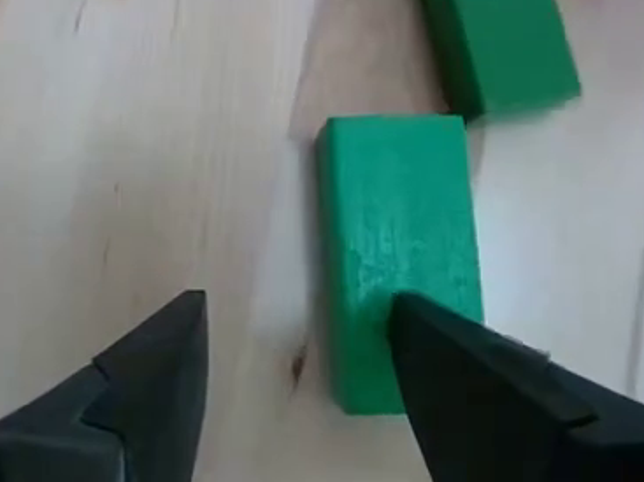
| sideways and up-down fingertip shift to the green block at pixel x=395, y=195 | right: 0.018 m, up: 0.019 m |
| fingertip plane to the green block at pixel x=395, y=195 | 0.014 m |
